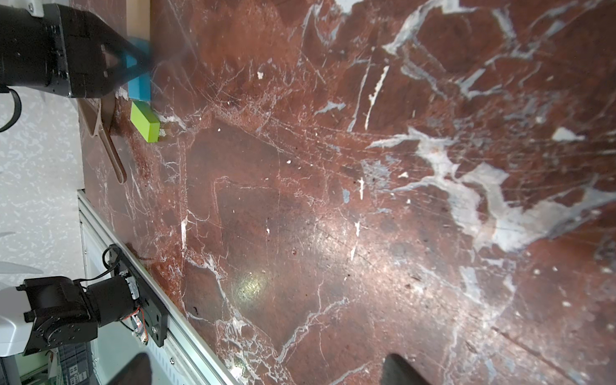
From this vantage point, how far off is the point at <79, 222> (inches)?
Looks like 23.4 inches.
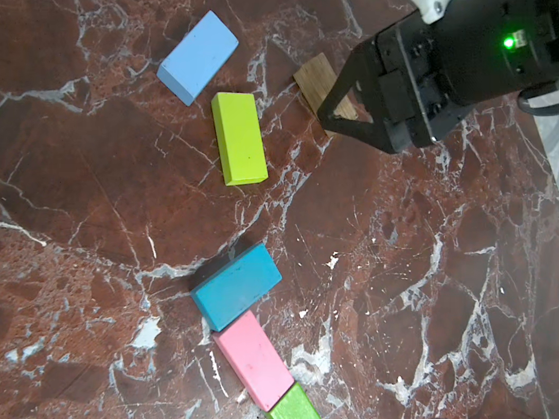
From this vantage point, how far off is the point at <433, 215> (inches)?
Looks like 15.0 inches.
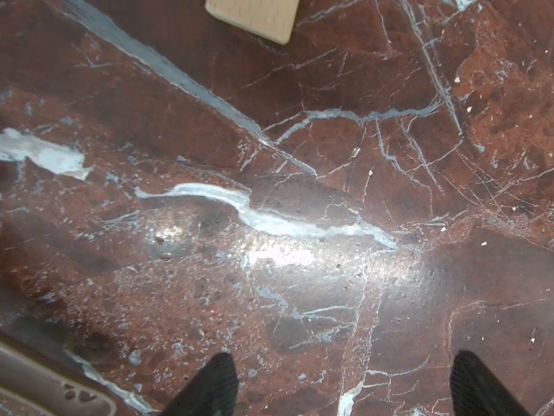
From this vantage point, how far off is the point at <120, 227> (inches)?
Looks like 6.1 inches.
